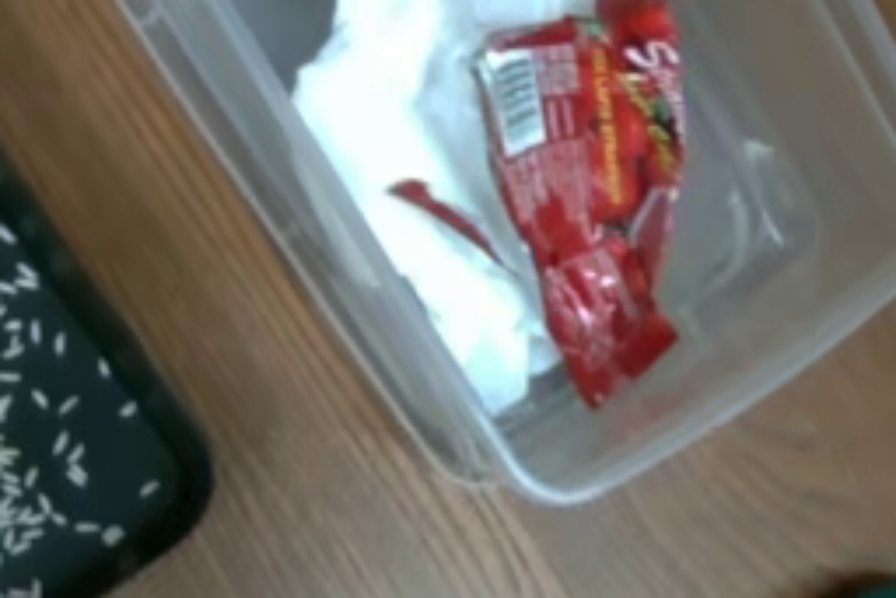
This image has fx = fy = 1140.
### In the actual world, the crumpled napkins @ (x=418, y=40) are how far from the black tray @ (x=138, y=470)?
0.168 m.

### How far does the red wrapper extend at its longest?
0.126 m.

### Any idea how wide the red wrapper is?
0.059 m.

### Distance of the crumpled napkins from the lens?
0.372 m.

